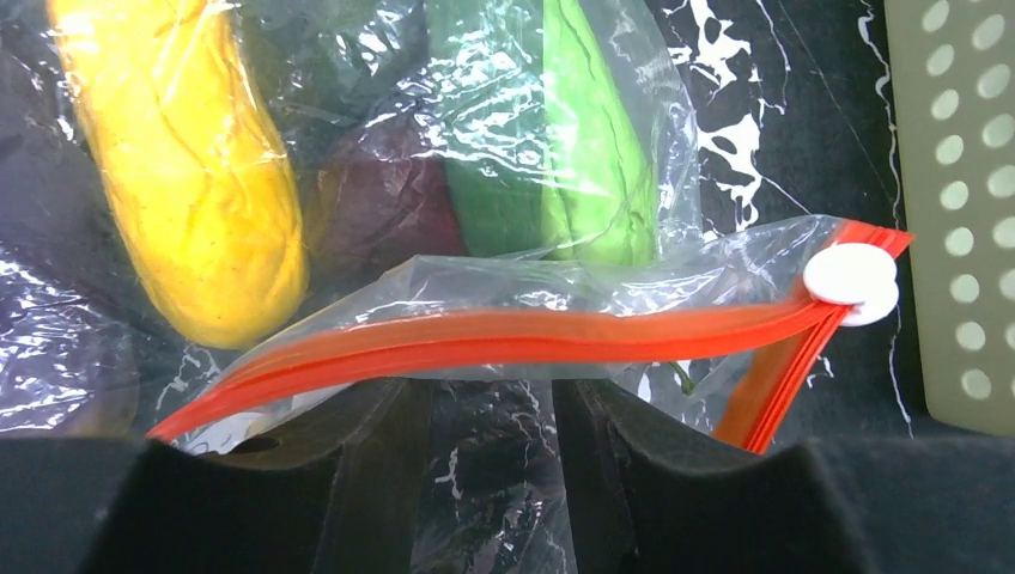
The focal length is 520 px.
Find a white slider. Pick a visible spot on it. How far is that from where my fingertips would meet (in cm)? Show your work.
Where the fingertips would meet: at (489, 353), depth ~ 14.9 cm
White slider: at (851, 272), depth ~ 10.0 cm
Ahead = object depth - fingertip depth = 10.0 - 14.9 = -4.9 cm
Right of the fingertips ~ 7.1 cm
Down from the fingertips ~ -2.2 cm
Straight-line distance = sqrt(ahead**2 + right**2 + down**2) = sqrt((-4.9)**2 + 7.1**2 + (-2.2)**2) = 8.9 cm
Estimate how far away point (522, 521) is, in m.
0.167
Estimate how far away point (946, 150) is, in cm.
16.3
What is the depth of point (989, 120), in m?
0.150
